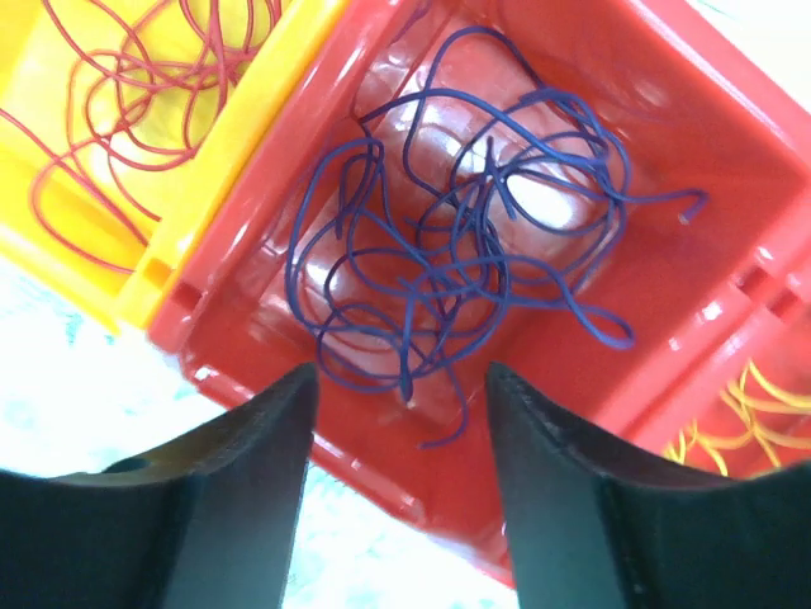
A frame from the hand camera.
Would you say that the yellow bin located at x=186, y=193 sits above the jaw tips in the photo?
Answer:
yes
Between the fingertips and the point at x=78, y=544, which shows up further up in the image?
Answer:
the fingertips
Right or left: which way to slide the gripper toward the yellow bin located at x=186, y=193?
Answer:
left
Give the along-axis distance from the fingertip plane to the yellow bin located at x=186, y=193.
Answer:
about 18mm
